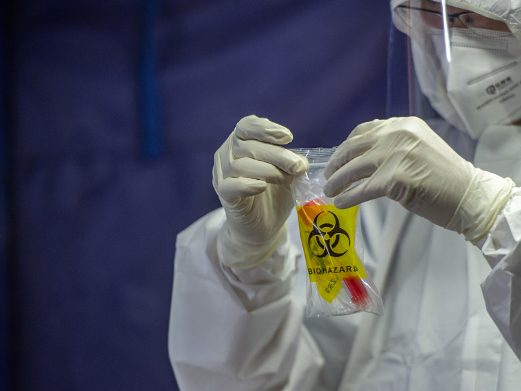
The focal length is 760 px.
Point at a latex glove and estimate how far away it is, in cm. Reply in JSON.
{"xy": [415, 176], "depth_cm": 71.2}
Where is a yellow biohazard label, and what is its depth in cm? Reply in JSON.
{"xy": [329, 246], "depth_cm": 71.0}
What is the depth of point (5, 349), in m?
1.13
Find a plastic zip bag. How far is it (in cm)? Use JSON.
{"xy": [332, 246], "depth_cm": 71.0}
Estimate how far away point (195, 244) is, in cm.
90.2
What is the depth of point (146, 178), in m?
1.08
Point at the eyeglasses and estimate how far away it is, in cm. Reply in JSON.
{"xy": [453, 21], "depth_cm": 81.9}
